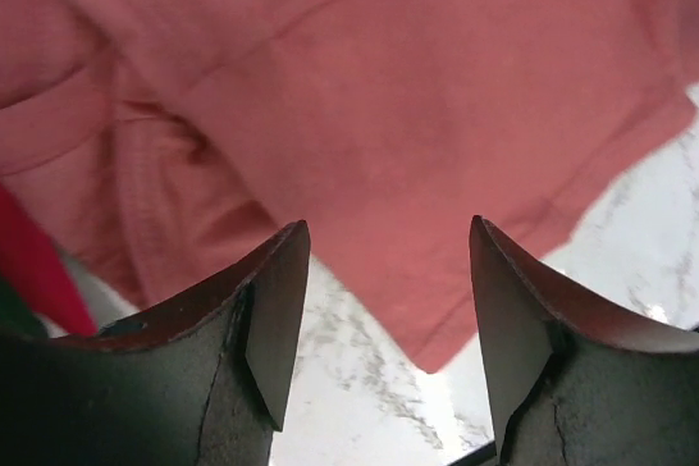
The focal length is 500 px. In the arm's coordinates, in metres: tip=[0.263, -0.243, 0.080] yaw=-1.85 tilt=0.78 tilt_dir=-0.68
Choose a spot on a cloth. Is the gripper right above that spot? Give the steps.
Cloth: at (378, 53)
Going straight down, the gripper lands at: (332, 189)
Gap right in the image ≈ 0.019 m
Gap up in the image ≈ 0.056 m
Image right, in the arm's axes = (cos(yaw), sin(yaw)) = (cos(-1.85), sin(-1.85)) = (-0.276, -0.961)
Image up, in the arm's axes = (-sin(yaw), cos(yaw)) = (0.961, -0.276)
Move = gap right * image right + gap up * image up = 0.019 * (-0.276, -0.961) + 0.056 * (0.961, -0.276) = (0.049, -0.034) m
New position = tip + move = (0.263, -0.243) + (0.049, -0.034) = (0.312, -0.277) m
Distance to move = sqrt(0.049^2 + (-0.034)^2) = 0.060 m
Lined up (within 0.02 m)? 0.060 >= 0.02, so no
